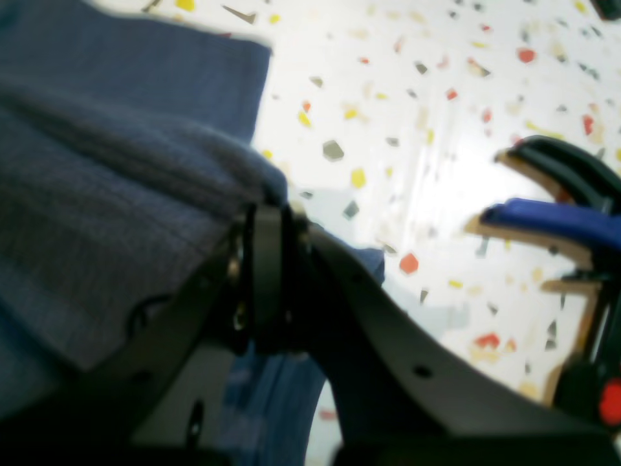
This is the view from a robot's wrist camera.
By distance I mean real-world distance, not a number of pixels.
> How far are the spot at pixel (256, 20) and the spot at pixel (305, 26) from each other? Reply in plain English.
The distance of the spot at pixel (256, 20) from the spot at pixel (305, 26) is about 1.3 inches.
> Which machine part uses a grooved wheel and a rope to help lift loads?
A pulley
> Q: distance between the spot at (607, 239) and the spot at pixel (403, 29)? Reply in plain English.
The real-world distance between the spot at (607, 239) and the spot at pixel (403, 29) is approximately 7.4 inches.
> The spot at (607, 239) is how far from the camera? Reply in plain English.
The image puts the spot at (607, 239) at a depth of 9.0 inches.
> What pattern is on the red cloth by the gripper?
The cloth by the gripper is not red but dark blue.
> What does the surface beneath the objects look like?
White with multicoloured terrazzo-like specks
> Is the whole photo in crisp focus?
No, much of it looks soft and blurry, including the dark gripper in the foreground.
